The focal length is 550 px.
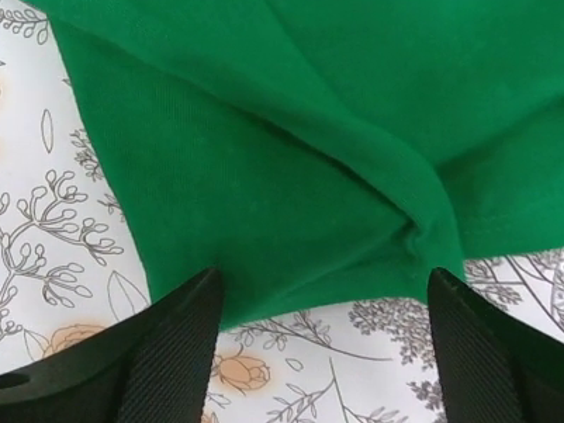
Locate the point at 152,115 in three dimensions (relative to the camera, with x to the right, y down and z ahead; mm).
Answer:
(-36, -27, 158)

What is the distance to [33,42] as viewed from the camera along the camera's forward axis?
0.542 feet

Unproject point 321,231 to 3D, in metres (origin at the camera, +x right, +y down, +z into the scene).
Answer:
(0.012, 0.006, 0.161)

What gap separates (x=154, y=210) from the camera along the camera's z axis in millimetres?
168

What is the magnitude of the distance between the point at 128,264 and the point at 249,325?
0.154ft

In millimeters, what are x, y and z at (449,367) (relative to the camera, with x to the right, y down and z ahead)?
(36, 34, 117)

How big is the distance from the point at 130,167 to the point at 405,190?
3.15 inches

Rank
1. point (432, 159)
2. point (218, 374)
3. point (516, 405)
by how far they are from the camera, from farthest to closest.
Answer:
point (218, 374)
point (432, 159)
point (516, 405)

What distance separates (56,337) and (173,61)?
12.0 cm

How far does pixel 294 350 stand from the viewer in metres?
0.202

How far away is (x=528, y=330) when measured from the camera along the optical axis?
0.316 feet

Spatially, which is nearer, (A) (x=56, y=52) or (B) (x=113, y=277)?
(A) (x=56, y=52)

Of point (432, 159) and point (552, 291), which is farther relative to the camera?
point (552, 291)

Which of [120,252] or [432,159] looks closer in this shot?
[432,159]

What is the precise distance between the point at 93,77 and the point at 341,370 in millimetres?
129

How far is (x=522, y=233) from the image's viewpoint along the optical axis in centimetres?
16.6

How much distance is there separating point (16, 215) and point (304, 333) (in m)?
0.106

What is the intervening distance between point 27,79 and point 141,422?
12.2 cm

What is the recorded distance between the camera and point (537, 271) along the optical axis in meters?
0.177

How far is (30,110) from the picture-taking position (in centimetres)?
17.4

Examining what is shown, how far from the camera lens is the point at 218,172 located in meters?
0.160

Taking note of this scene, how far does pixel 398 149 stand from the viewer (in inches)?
5.90

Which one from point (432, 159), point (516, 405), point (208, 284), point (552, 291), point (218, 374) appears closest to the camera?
point (516, 405)
